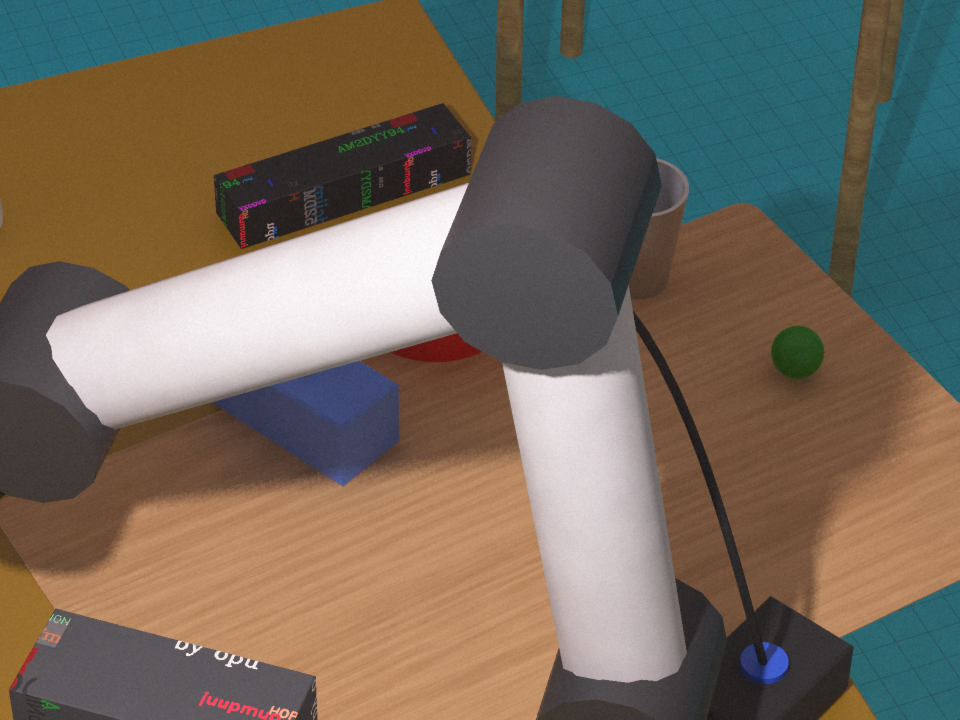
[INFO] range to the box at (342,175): 2.12 m.
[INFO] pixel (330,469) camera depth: 1.94 m.
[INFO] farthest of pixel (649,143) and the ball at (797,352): Pixel (649,143).
